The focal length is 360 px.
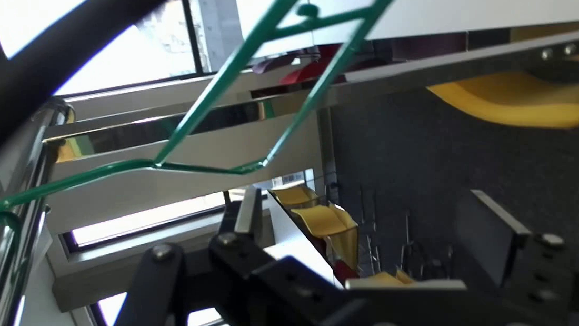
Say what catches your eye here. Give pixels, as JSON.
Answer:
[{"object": "blurred dark bar", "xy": [62, 54]}]

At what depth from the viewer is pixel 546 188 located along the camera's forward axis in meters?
1.49

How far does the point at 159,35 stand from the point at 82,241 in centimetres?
203.1

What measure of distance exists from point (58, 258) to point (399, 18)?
3.30 meters

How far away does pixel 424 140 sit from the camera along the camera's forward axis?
6.986ft

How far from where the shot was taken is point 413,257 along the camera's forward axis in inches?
99.13

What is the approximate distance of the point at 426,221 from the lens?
2.29 meters

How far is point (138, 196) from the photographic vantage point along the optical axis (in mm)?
3234

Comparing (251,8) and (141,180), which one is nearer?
(251,8)

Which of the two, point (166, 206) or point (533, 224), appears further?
point (166, 206)

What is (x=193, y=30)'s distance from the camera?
132.70 inches

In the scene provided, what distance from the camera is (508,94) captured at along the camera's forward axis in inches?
35.31

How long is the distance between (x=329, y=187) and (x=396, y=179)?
3.769 ft

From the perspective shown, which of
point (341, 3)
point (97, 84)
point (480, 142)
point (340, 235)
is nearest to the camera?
point (341, 3)

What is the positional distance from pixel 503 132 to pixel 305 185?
7.043ft

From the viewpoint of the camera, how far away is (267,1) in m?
2.25

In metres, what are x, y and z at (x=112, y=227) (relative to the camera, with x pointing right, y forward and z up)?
(-1.681, 3.421, -0.614)

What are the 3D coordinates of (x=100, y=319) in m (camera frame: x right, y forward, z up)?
(-1.872, 3.581, -1.548)
